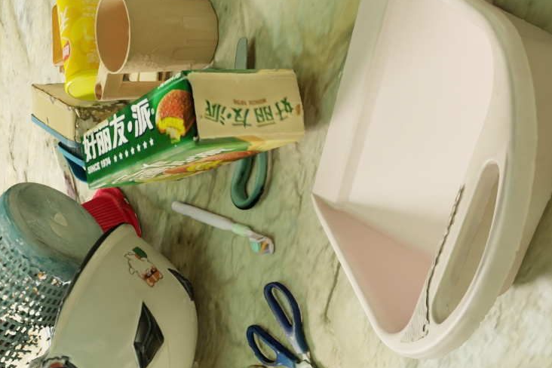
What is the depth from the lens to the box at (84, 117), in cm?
96.1
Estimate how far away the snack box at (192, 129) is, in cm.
65.8
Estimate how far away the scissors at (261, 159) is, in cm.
71.4
